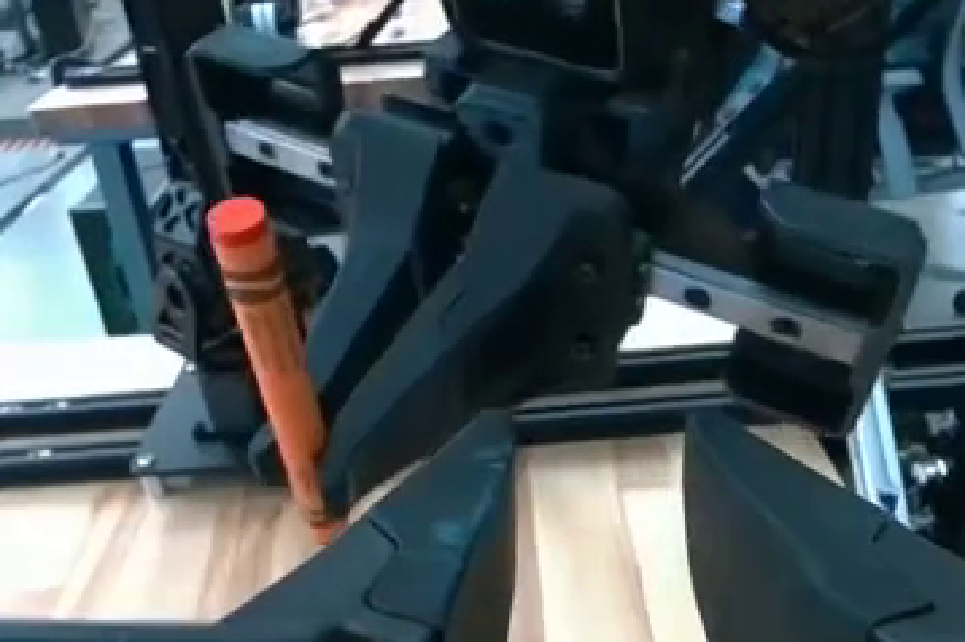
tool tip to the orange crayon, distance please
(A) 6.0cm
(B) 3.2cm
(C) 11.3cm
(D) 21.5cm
A
